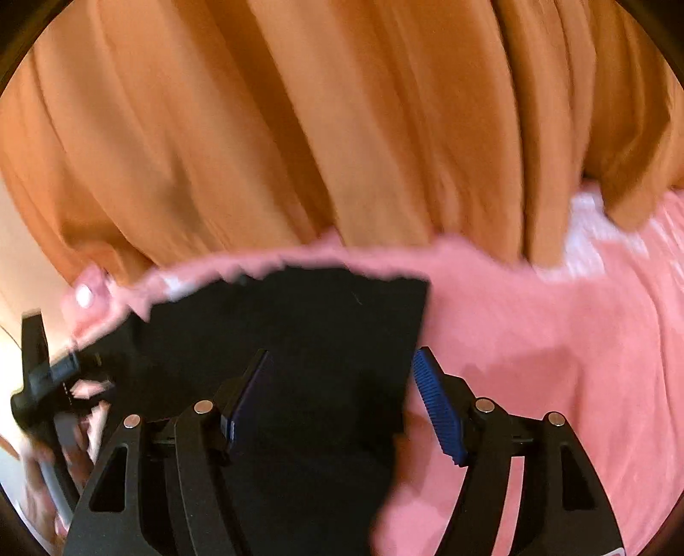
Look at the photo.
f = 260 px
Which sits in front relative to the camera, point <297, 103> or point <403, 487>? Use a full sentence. In this photo, of point <297, 103> and point <403, 487>, the one closer to the camera is point <403, 487>.
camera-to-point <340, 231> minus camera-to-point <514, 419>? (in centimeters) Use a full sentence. Measured from the camera, point <340, 231> sits behind point <514, 419> by 24.6 centimeters.
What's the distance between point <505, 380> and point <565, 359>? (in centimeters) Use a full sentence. Measured in 3D, the distance from point <505, 380> to point <565, 359> is 7.0 centimeters.
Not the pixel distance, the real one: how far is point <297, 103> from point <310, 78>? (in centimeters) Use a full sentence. In the real scene, point <297, 103> and point <310, 78> are separated by 2.8 centimeters, point to point.
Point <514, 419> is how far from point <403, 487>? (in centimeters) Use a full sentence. The vector from point <403, 487> to point <514, 419> has a length of 14.8 centimeters.
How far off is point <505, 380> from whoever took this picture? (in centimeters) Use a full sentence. The depth at point <505, 380> is 19.5 centimeters.
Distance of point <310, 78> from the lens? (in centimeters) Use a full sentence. The depth of point <310, 78> is 17.0 centimeters.
